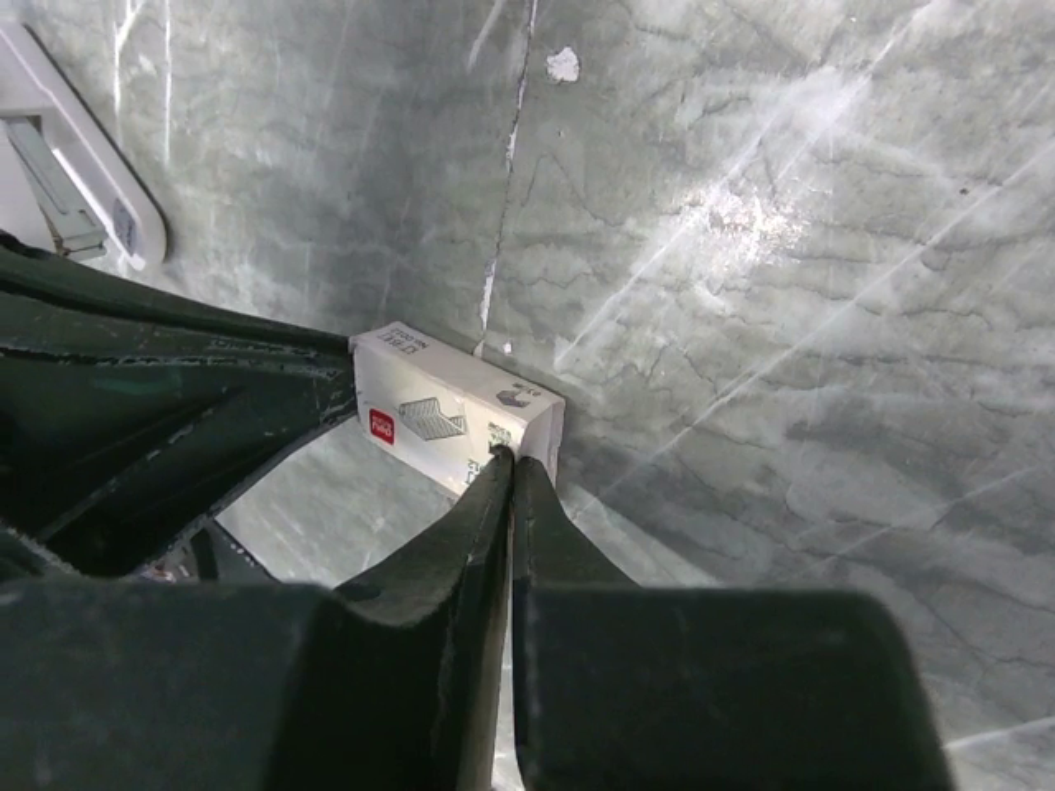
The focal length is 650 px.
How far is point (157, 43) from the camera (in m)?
0.192
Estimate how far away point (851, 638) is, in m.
0.032
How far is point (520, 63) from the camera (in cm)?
12.1
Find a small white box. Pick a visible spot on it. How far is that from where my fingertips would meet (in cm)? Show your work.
Where the fingertips would meet: pixel (516, 472), depth ≈ 14.9 cm
Small white box: pixel (437, 404), depth ≈ 15.1 cm
Ahead = object depth − fingertip depth = 15.1 − 14.9 = 0.2 cm
Right of the fingertips ≈ -1.8 cm
Down from the fingertips ≈ -1.6 cm
Total distance = √(ahead² + right² + down²) = √(0.2² + (-1.8)² + (-1.6)²) = 2.4 cm
